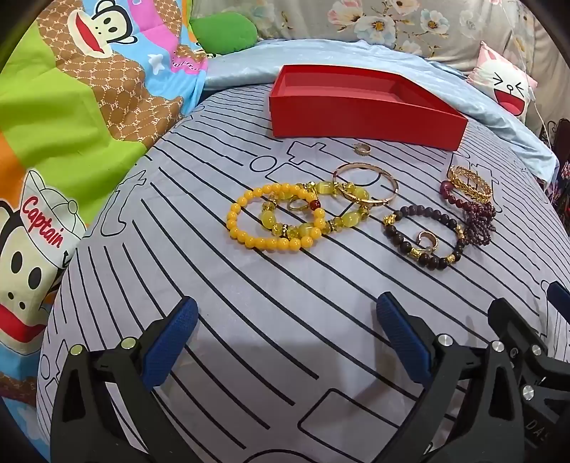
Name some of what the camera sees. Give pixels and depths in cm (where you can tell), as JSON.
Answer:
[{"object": "small ring", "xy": [362, 149]}, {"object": "chunkier yellow-stone bracelet", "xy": [321, 214]}, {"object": "yellow bead bracelet", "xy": [246, 228]}, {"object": "red box", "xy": [367, 114], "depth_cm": 19.4}, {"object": "gold bangle", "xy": [367, 185]}]

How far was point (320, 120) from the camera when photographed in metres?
0.20

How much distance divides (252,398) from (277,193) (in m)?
0.14

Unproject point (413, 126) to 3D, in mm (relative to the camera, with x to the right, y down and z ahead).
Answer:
(144, -118, 194)

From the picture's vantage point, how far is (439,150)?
8.28 inches

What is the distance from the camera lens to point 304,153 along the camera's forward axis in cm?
20.6

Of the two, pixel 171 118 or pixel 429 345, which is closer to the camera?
pixel 429 345

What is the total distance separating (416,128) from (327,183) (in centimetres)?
14.2

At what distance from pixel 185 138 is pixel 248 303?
240mm

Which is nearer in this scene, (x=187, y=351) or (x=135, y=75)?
(x=187, y=351)

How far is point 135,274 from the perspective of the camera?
0.13 m

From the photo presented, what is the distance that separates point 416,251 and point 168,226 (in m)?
0.18

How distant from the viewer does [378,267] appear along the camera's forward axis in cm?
12.8

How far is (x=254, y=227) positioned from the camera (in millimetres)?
154

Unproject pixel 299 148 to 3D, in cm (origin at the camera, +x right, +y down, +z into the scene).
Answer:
(1.5, -8.5, 21.3)

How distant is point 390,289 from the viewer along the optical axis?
0.389 ft

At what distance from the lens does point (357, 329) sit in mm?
106

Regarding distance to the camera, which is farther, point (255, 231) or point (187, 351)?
point (255, 231)
